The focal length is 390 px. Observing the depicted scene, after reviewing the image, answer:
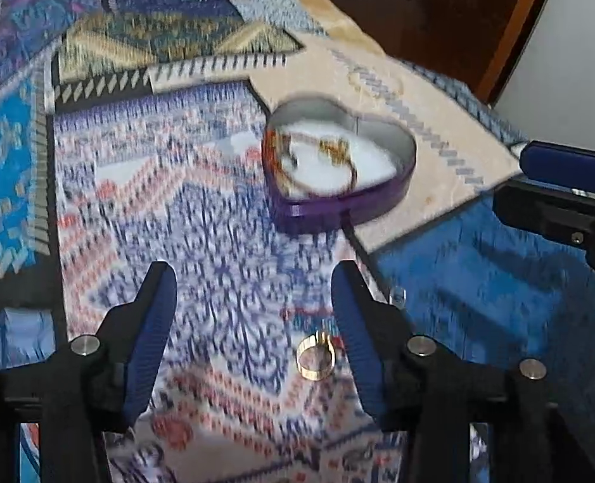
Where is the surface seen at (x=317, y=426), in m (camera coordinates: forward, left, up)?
(0.170, -0.011, -0.089)

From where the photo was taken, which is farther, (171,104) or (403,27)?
(403,27)

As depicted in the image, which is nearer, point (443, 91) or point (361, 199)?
point (361, 199)

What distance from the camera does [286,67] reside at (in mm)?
333

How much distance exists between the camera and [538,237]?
23.3 centimetres

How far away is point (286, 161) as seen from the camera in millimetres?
242

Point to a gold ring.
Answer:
(314, 356)

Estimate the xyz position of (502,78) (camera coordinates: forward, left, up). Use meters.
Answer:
(1.114, -0.719, 0.515)

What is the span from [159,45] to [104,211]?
7.13 inches

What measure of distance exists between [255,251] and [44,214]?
0.430 feet

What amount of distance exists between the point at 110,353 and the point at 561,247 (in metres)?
0.272

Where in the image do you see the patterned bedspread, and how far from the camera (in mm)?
(190, 208), 238 mm

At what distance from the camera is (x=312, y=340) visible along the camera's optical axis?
0.198 metres

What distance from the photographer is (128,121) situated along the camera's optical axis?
268mm

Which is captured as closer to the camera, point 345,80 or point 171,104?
point 171,104

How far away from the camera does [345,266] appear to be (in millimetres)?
119

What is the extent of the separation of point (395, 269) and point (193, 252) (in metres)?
0.117

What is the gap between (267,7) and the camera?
577 mm

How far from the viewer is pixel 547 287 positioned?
0.213 meters
